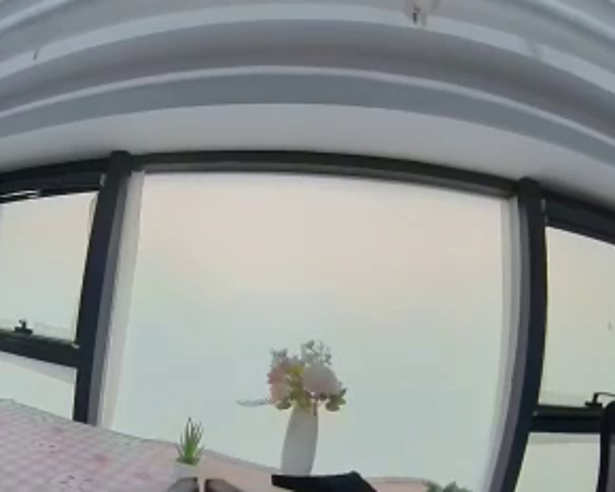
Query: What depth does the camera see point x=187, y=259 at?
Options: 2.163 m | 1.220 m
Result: 1.220 m
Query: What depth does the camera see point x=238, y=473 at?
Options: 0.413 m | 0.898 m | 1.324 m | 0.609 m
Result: 0.609 m
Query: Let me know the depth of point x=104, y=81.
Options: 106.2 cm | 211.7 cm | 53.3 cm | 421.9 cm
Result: 106.2 cm
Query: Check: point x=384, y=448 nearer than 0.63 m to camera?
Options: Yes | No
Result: No
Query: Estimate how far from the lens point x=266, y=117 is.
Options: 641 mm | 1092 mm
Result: 1092 mm
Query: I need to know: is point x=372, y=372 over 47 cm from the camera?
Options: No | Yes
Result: Yes
